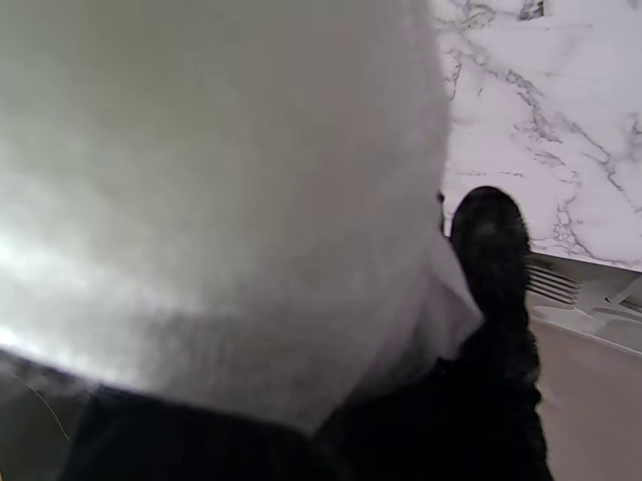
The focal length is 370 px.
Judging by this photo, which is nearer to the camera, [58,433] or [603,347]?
[603,347]

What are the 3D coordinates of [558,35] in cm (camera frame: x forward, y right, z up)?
(17.8, 11.5, 9.9)

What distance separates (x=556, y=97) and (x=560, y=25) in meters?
0.046

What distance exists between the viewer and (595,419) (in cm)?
34.1

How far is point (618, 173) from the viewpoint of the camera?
0.786ft

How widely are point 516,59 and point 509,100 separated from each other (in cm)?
3.0

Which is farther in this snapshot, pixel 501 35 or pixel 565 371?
pixel 565 371

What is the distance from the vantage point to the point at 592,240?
32.0 centimetres

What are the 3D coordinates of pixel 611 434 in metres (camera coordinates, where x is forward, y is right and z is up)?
(0.331, 0.276, -0.184)

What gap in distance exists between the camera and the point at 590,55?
180mm

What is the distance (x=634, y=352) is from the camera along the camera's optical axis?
351 millimetres

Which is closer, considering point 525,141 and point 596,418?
point 525,141

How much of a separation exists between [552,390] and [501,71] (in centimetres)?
32.3

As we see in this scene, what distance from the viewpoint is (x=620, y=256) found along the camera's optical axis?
325 mm

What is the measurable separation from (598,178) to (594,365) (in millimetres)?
219

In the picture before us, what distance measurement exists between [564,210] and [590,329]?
0.526ft

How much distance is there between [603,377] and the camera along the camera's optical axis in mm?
352

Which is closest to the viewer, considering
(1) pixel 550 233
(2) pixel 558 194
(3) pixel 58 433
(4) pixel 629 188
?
(4) pixel 629 188

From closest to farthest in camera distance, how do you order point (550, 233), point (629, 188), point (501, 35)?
point (501, 35)
point (629, 188)
point (550, 233)

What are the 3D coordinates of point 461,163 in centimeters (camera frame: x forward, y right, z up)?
(30.2, 11.6, 6.3)

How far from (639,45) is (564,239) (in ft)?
0.693

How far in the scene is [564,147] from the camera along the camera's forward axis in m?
0.241

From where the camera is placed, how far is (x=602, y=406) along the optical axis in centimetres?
34.3
